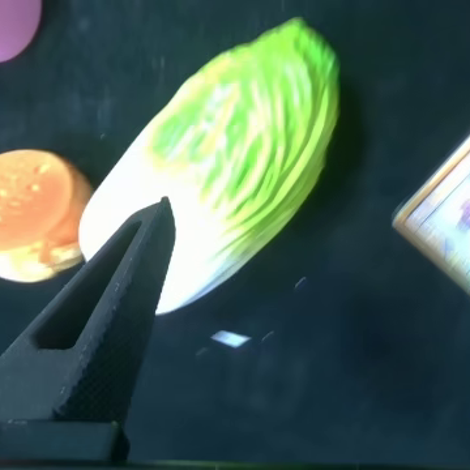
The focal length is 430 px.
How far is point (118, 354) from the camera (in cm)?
9.0
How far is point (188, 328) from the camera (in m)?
0.292
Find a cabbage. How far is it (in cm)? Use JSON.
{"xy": [227, 152], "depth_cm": 19.3}
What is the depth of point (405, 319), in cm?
25.7
